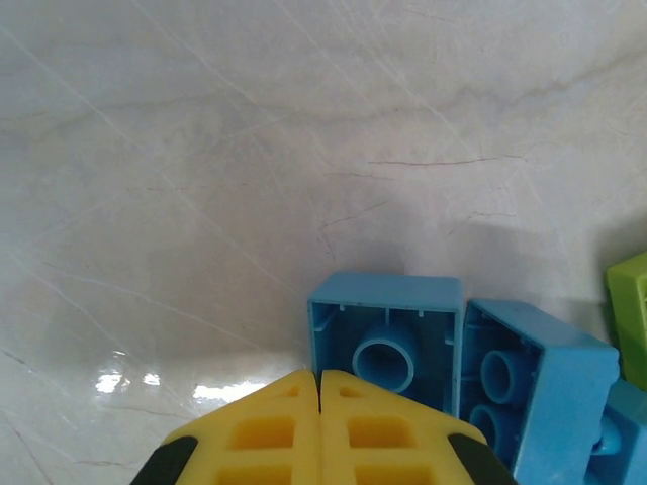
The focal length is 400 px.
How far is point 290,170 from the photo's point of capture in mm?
99

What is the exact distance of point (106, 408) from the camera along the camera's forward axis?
0.102 metres

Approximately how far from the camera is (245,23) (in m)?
0.090

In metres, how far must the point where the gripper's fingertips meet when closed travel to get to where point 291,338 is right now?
0.019

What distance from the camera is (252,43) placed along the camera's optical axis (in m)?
0.091

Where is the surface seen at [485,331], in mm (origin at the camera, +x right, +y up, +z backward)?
(46, -24, -108)

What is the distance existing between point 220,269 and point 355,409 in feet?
0.160

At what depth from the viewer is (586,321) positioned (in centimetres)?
12.2

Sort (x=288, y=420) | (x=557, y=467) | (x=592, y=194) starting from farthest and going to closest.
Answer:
(x=592, y=194)
(x=557, y=467)
(x=288, y=420)

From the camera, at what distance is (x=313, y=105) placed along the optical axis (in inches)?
3.80

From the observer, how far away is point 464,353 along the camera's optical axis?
0.359ft

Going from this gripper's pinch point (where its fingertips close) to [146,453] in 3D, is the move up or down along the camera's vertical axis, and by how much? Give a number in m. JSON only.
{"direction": "down", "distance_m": 0.022}

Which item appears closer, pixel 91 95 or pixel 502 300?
pixel 91 95

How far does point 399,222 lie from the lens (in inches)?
4.17

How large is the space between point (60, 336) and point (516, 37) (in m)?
0.138

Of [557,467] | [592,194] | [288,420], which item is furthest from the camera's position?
[592,194]

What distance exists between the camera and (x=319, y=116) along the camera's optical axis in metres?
0.097

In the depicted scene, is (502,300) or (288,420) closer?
(288,420)

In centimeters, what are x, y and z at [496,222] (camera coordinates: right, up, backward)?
(5.0, 0.6, -11.1)

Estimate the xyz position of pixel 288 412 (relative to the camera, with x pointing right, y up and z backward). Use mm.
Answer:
(-5, -30, -70)

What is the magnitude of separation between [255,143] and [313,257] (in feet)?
0.105

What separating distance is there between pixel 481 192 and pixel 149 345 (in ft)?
0.318

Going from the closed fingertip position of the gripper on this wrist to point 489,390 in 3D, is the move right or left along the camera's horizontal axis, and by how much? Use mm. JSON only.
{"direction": "right", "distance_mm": 42}

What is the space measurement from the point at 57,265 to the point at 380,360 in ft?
0.268

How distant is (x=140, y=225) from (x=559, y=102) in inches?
4.50

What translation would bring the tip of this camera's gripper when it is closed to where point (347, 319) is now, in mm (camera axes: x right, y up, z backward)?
(7, 16, -7)
